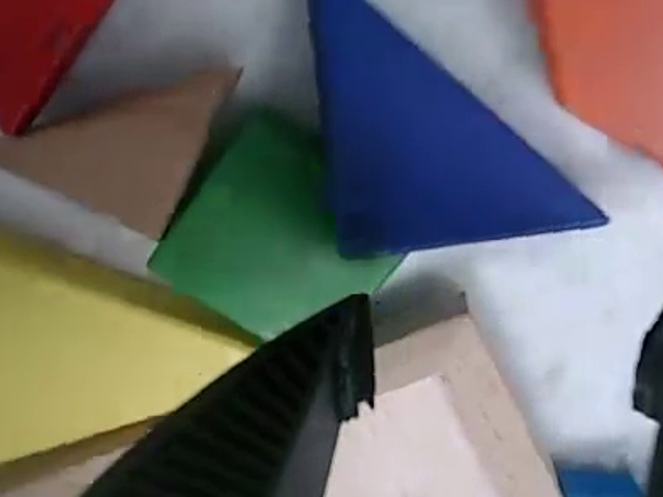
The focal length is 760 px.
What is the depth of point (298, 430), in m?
0.10
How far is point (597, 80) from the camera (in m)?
0.12
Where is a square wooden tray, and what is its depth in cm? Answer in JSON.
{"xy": [425, 484], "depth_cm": 15.8}
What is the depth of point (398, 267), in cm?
14.3
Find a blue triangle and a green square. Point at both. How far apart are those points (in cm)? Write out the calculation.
Blue triangle: pixel (416, 146), depth: about 12.3 cm
Green square: pixel (256, 230), depth: about 12.9 cm
Difference in the image plane: about 3.0 cm
Depth difference = 12.9 - 12.3 = 0.6 cm
Distance = sqrt(difference in the image plane^2 + depth difference^2) = sqrt(3.0^2 + 0.6^2) = 3.1 cm
